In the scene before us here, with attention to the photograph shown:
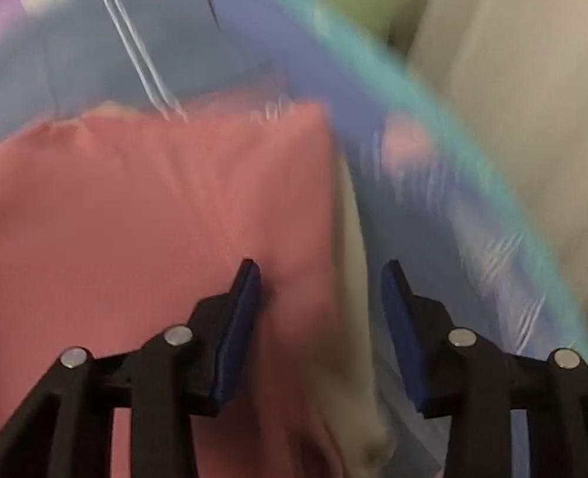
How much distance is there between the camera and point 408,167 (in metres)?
0.254

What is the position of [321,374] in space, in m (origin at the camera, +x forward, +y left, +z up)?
(0.110, -0.008, -0.043)

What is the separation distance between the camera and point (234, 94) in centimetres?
29.4

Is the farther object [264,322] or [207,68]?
[207,68]

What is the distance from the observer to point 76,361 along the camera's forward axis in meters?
0.070

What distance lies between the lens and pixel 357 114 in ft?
0.933

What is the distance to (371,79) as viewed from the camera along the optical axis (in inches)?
12.12

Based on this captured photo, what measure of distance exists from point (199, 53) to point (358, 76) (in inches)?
6.26

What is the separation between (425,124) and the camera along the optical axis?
0.284 metres

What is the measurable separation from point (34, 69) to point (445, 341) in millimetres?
443

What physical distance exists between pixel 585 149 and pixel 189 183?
54.4cm

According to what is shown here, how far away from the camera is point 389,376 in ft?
0.558

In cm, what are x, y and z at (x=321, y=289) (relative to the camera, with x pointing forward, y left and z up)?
(12.1, -0.9, -1.7)

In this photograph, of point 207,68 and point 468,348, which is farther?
point 207,68

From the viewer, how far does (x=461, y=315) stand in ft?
0.643

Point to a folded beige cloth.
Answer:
(361,368)

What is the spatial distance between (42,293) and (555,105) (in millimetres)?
603

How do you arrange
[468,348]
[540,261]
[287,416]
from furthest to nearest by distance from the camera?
[540,261]
[287,416]
[468,348]
